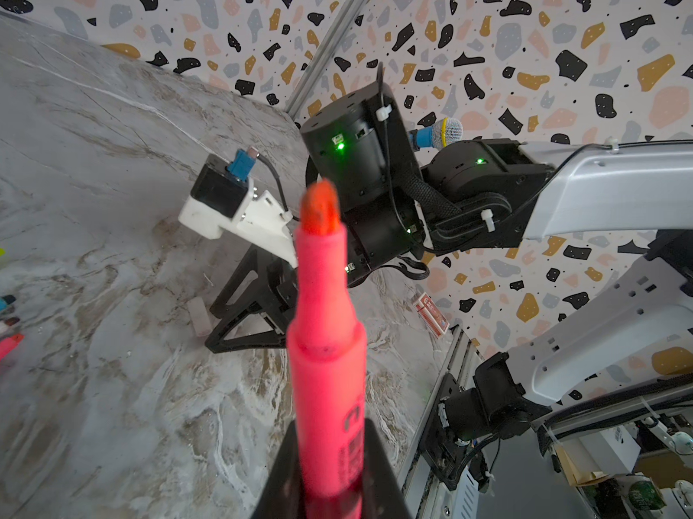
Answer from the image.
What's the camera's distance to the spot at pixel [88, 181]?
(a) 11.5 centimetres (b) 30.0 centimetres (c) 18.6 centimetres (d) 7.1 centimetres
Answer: b
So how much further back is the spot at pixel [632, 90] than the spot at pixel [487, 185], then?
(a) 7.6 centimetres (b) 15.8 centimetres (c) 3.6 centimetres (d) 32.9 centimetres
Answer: d
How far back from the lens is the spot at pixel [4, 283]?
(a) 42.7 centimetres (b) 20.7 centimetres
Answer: b
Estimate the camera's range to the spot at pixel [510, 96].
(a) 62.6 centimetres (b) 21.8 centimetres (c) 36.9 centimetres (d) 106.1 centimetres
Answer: a
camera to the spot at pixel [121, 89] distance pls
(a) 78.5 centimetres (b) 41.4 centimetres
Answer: b
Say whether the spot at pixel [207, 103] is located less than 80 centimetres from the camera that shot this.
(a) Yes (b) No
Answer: a
